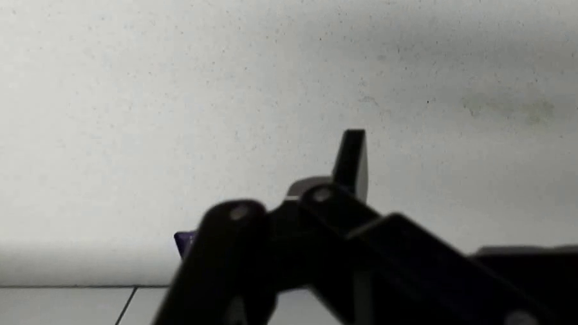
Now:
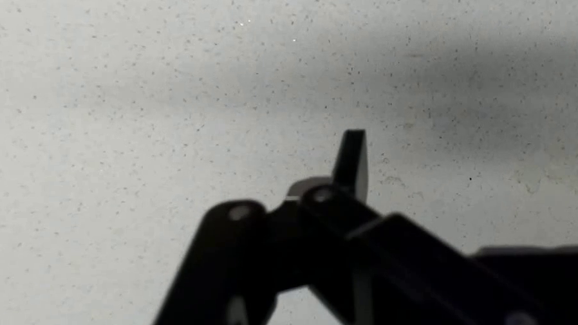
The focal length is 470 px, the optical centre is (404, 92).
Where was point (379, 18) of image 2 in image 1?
out of view
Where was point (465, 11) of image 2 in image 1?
out of view
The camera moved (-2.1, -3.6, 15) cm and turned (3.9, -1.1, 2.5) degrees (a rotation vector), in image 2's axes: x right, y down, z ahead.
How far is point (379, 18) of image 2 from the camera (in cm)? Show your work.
Same point in image 1: out of view, so can't triangulate
Depth by eye ≈ 41.9 cm
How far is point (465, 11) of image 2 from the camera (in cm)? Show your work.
Same point in image 1: out of view, so can't triangulate
Depth by eye ≈ 42.4 cm
